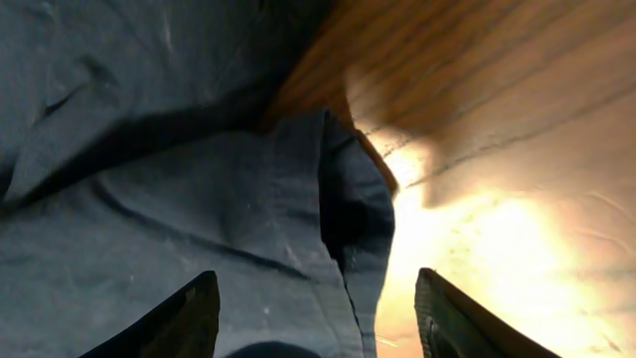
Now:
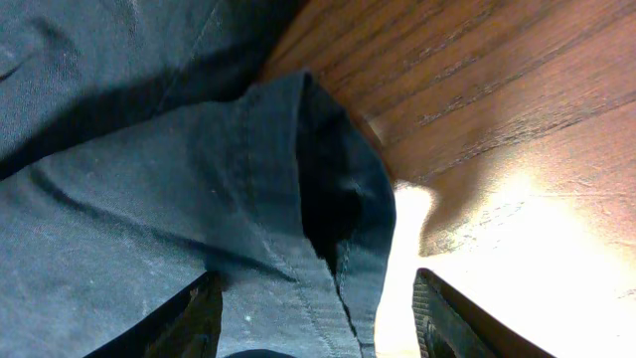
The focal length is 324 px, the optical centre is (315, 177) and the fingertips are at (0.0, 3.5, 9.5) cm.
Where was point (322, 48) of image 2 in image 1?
[328, 78]
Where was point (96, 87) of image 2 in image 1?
[133, 112]
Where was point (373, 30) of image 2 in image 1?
[370, 64]
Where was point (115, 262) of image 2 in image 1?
[156, 261]
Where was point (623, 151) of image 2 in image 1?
[573, 158]
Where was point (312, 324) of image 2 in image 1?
[322, 315]
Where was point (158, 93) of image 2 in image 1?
[187, 117]
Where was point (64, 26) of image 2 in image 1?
[106, 63]
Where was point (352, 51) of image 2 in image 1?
[353, 80]
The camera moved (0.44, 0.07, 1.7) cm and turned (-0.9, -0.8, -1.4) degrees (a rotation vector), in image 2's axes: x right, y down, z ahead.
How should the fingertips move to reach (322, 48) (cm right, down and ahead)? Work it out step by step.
Match in image 1: (328, 78)
Lens distortion: small
With the camera's turn undone = (328, 78) rotated by (0.9, 0.8, 1.4) degrees = (335, 73)
Parallax in y = 73 - 48 = 25 px
Pixels from centre = 73 - 177 = -104 px
Depth = (focal length · move down - pixels from centre · move ahead) / parallax = (324 · 0.07 - (-104) · 1.7) / 25 = (22.68 - (-176.8)) / 25 = 199.48 / 25 = 8.0 cm
Right of the camera = (x - centre x) · depth / focal length = (322 - 315) · 8.0 / 324 = 0.2 cm
Down from the camera = (y - centre y) · depth / focal length = (48 - 177) · 8.0 / 324 = -3.2 cm
Offset = (right, down, depth) - fingertips = (0.2, -3.2, 8.0) - (0.0, 3.5, 9.5) = (0.2, -6.7, -1.5) cm
Between the fingers? no
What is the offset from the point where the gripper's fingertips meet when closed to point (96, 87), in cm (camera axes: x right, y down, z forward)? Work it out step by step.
Match in image 1: (133, 112)
Lens distortion: small
With the camera's turn undone = (133, 112) rotated by (0.9, 0.8, 1.4) degrees = (140, 103)
Parallax in x = 140 - 96 = 44 px
Pixels from centre = 140 - 315 = -175 px
Depth = (focal length · move right - pixels from centre · move ahead) / parallax = (324 · 0.44 - (-175) · 1.7) / 44 = (142.56 - (-297.5)) / 44 = 440.06 / 44 = 10.0 cm
Right of the camera = (x - centre x) · depth / focal length = (96 - 315) · 10.0 / 324 = -6.8 cm
Down from the camera = (y - centre y) · depth / focal length = (87 - 177) · 10.0 / 324 = -2.8 cm
Offset = (right, down, depth) - fingertips = (-6.8, -2.8, 10.0) - (0.0, 3.5, 9.5) = (-6.8, -6.3, 0.5) cm
Between the fingers? no
